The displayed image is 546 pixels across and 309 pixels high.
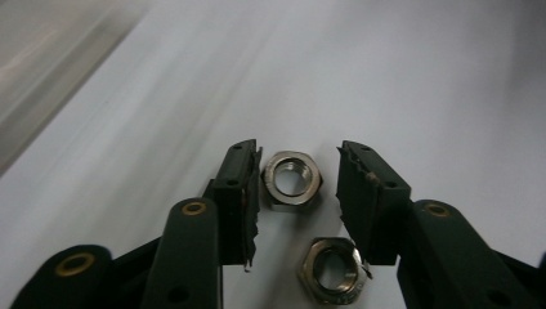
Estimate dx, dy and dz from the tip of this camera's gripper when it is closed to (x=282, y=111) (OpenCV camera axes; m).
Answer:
(-0.005, -0.027, 0.014)

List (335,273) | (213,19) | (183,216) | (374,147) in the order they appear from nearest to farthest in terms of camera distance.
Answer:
(183,216) < (335,273) < (374,147) < (213,19)

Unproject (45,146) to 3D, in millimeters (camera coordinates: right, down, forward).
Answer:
(-94, -4, 115)

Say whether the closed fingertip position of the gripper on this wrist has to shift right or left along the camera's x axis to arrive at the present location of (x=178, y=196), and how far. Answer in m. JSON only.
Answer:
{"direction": "left", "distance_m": 0.047}

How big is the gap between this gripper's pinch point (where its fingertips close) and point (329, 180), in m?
0.014

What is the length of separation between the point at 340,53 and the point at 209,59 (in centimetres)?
6.6

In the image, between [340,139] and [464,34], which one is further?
[464,34]

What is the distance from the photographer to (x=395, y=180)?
7.3 cm

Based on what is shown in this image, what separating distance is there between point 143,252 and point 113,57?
10.9cm

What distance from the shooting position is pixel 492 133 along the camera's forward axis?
0.422 ft

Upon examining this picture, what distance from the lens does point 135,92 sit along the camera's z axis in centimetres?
12.7

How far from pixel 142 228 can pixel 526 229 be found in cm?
15.2

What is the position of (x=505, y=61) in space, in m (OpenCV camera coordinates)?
(0.122, -0.049, 0.145)

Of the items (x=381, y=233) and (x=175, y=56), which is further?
(x=175, y=56)

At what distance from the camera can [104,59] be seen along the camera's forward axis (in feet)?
0.435

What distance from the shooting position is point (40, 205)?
0.346 feet

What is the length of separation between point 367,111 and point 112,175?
11.3cm

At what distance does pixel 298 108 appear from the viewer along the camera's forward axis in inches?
5.04

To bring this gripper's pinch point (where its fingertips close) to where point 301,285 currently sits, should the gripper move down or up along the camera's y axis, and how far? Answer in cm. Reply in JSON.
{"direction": "down", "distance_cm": 3.9}

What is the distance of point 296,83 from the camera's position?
0.438 feet

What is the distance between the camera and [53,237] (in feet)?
0.333

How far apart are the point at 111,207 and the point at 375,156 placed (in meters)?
0.098

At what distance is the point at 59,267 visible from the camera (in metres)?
0.054

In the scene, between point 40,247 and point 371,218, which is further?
point 40,247

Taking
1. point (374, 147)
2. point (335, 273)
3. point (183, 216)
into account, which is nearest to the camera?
point (183, 216)

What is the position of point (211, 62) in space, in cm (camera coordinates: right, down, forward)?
(-3.0, -4.5, 13.5)
